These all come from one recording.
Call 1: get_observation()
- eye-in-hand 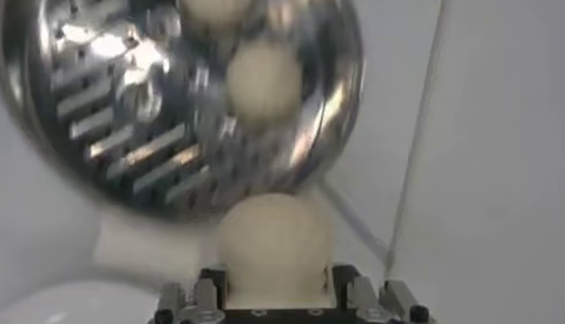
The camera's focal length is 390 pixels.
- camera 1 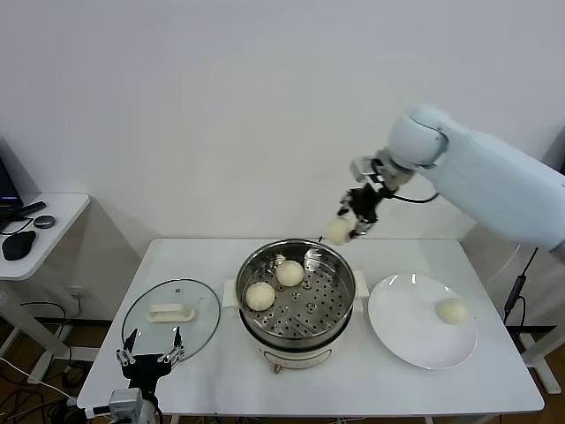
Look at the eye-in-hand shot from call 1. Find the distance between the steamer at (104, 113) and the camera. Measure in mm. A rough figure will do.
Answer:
I'd estimate 343 mm.
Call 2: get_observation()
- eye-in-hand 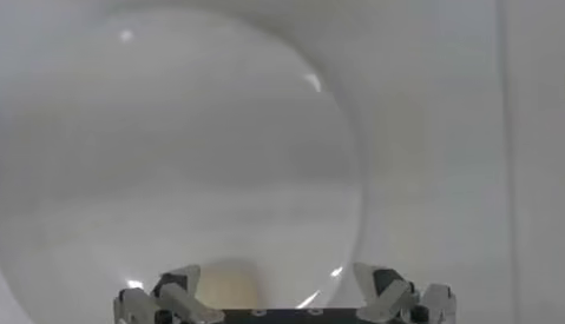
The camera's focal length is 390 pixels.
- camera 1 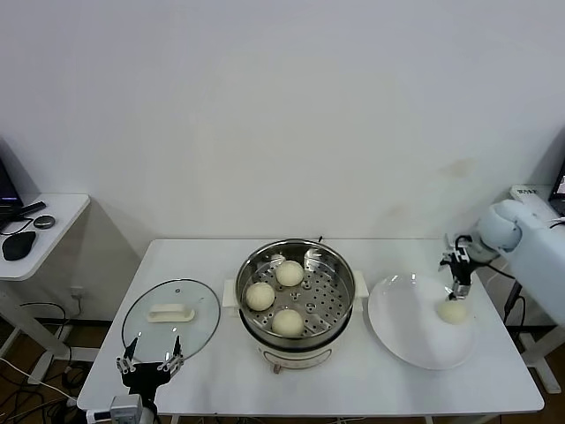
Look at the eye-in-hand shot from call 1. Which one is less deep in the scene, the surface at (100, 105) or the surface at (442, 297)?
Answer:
The surface at (100, 105) is closest.
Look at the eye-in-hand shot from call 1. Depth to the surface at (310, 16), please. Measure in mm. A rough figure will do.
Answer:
392 mm.
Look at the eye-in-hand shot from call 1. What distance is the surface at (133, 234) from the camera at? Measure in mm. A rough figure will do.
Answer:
Its depth is about 471 mm.
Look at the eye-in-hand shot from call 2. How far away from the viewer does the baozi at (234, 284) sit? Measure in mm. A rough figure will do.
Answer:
It's roughly 353 mm from the lens.
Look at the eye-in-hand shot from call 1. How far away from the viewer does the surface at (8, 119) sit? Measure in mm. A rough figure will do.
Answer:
About 449 mm.
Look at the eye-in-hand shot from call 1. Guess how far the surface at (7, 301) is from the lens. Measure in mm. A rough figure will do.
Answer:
The depth is 415 mm.
